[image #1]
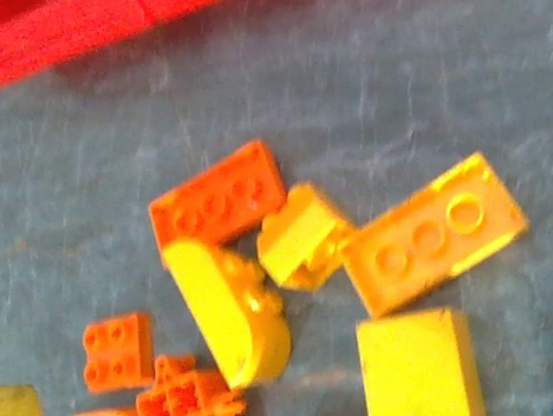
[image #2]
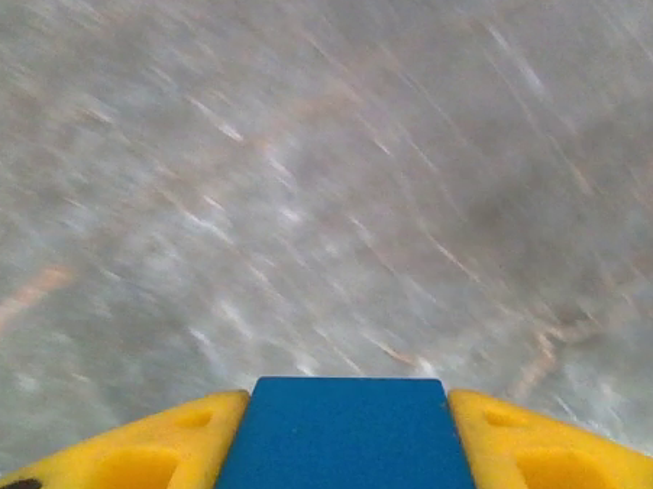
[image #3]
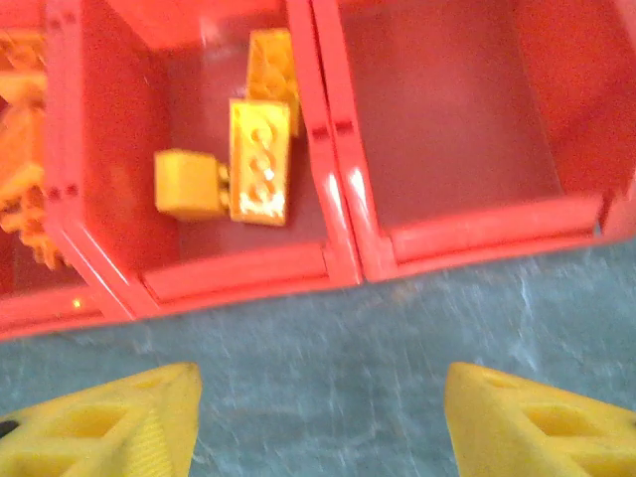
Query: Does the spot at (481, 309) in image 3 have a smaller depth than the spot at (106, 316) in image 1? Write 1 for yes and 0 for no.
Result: 1
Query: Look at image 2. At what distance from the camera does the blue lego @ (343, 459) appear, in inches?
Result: 2.9 inches
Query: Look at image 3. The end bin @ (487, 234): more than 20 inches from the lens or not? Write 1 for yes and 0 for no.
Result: 0
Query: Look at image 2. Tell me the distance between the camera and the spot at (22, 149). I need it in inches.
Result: 7.7 inches
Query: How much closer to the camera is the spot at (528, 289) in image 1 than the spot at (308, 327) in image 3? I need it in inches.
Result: 1.4 inches
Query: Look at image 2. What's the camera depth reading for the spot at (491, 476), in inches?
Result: 2.7 inches
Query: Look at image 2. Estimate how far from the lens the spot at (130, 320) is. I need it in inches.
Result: 7.4 inches
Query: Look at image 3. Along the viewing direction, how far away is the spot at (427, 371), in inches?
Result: 8.0 inches
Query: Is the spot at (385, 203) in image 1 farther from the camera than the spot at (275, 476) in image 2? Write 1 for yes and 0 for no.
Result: 1
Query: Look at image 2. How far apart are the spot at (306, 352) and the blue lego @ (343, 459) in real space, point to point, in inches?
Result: 3.9 inches
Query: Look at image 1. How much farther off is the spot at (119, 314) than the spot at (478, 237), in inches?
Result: 3.3 inches
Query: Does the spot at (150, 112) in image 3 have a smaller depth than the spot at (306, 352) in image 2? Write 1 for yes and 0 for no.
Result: 0
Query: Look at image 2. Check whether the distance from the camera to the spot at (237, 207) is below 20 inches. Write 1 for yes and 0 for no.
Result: 1
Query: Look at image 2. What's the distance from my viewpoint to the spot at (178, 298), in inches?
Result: 7.2 inches
